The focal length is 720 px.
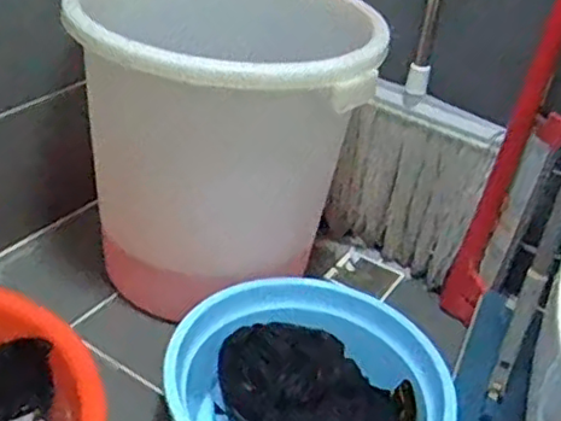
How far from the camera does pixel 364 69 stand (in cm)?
98.0

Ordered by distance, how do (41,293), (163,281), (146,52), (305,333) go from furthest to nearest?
(41,293) > (163,281) > (305,333) > (146,52)

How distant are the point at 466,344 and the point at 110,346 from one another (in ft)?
2.017

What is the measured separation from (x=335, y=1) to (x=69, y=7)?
473 mm

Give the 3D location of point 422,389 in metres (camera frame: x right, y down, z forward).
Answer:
(0.201, 0.251, 1.038)

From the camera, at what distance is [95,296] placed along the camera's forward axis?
4.444ft

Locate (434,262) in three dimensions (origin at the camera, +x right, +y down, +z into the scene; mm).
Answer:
(289, 96, 1359)

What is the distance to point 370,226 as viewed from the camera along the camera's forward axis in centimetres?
145.8

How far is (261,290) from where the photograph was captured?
3.579 feet

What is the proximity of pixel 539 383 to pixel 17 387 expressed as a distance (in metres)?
0.627

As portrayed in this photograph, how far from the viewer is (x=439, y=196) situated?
4.355 ft

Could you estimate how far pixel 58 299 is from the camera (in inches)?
52.75

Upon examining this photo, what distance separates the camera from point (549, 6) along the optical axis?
3.553 feet

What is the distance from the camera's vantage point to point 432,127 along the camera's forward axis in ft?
4.172

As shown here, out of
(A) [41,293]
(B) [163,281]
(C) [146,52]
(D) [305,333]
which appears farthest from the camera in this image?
(A) [41,293]

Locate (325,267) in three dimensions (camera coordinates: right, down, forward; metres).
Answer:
(0.090, 0.113, 1.462)

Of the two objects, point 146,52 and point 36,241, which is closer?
point 146,52

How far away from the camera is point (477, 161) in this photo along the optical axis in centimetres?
124.8

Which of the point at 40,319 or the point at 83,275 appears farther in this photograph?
the point at 83,275

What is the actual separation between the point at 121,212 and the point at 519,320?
625 mm

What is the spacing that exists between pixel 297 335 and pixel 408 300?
46.0 cm

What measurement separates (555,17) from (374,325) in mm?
549

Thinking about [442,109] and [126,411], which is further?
[442,109]
